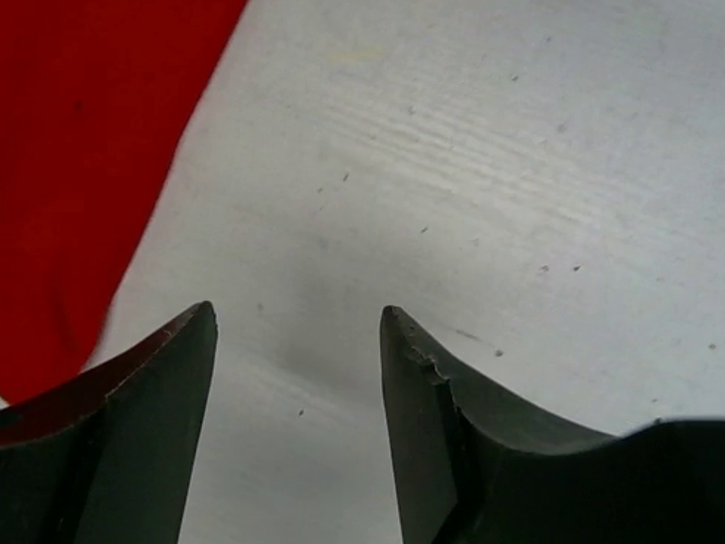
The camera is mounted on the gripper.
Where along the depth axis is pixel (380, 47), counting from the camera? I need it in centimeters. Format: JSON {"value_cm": 20.9}
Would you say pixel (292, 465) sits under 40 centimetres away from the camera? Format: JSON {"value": true}
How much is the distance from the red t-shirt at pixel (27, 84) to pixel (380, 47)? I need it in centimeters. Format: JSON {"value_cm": 13.9}
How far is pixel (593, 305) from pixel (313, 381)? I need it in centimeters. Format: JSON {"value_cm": 10.6}
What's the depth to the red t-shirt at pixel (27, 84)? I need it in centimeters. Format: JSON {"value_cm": 21.5}
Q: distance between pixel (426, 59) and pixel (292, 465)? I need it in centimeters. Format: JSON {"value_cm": 16.0}
